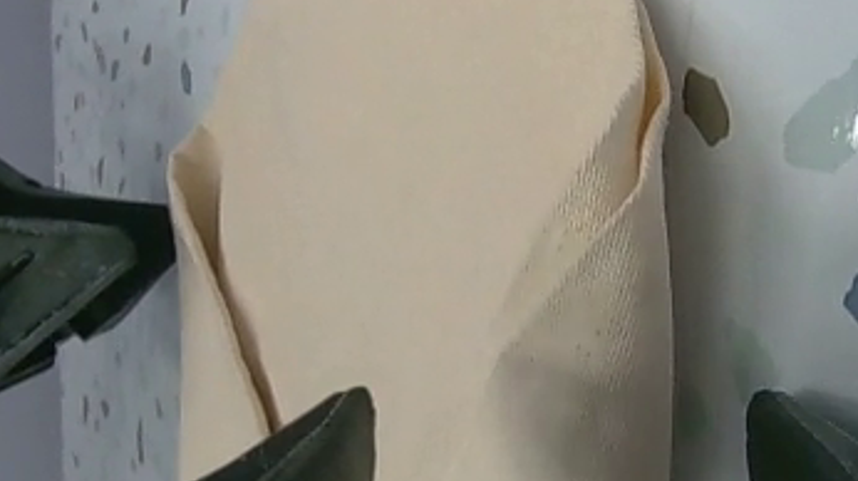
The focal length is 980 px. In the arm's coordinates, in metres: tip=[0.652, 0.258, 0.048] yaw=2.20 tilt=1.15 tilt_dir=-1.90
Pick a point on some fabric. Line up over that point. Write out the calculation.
Fabric: at (415, 184)
Where the gripper would land: (622, 408)
Gap right in the picture ≈ -0.091 m
Gap up in the picture ≈ 0.042 m
Picture right, in the arm's axes = (cos(yaw), sin(yaw)) = (cos(2.20), sin(2.20)) = (-0.589, 0.808)
Picture up, in the arm's axes = (-sin(yaw), cos(yaw)) = (-0.808, -0.589)
Move = gap right × picture right + gap up × picture up = -0.091 × (-0.589, 0.808) + 0.042 × (-0.808, -0.589) = (0.020, -0.098) m
Goal = tip + move = (0.652, 0.258) + (0.020, -0.098) = (0.672, 0.160) m
Length of the move = √(0.020² + (-0.098)²) = 0.100 m
Lined up to begin with (within 0.02 m)? 0.100 ≥ 0.02, so no
